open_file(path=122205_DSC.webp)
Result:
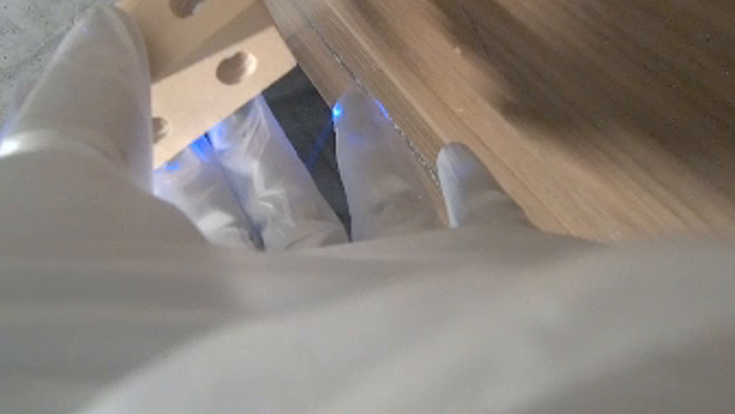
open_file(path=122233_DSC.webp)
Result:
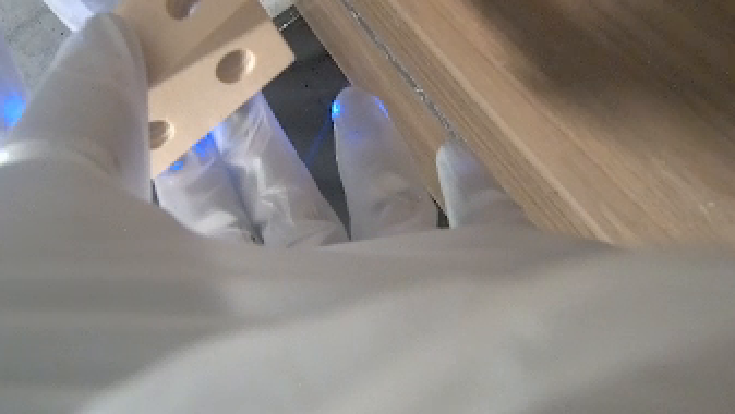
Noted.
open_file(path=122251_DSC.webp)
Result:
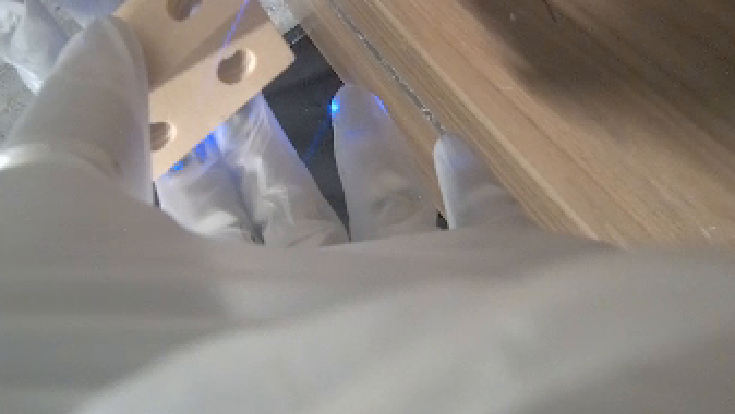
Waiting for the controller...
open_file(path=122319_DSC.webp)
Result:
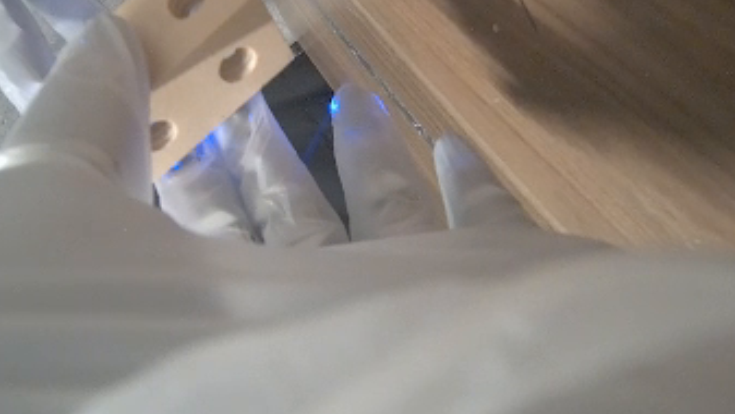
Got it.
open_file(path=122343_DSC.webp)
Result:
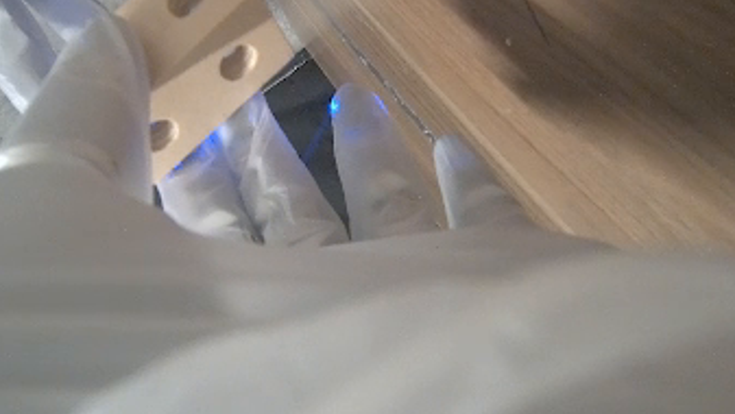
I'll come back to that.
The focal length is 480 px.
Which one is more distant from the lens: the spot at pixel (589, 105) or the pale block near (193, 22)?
the spot at pixel (589, 105)

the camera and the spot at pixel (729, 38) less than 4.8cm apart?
no

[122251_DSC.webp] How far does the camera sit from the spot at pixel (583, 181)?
21.9cm

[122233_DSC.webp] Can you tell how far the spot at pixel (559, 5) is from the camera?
16.5cm

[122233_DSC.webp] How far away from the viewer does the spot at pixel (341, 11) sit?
47.3cm

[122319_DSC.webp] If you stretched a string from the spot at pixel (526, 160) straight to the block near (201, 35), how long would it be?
16.9cm

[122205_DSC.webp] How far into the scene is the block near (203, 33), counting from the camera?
13.5cm

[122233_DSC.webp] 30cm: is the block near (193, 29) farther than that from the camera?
no

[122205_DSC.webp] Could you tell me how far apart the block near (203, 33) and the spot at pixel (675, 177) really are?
13.5cm

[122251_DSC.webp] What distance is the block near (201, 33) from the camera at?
12.3cm

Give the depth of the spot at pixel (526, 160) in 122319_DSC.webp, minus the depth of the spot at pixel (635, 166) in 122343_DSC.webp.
6.5cm

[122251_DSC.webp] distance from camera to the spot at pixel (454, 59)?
26.9cm

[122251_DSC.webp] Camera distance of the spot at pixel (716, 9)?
11.5cm

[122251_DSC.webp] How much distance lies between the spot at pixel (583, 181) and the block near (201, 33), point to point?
16.8cm

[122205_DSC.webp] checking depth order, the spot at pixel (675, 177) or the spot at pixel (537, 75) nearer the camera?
the spot at pixel (675, 177)

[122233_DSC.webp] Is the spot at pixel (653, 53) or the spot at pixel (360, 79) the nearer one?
the spot at pixel (653, 53)

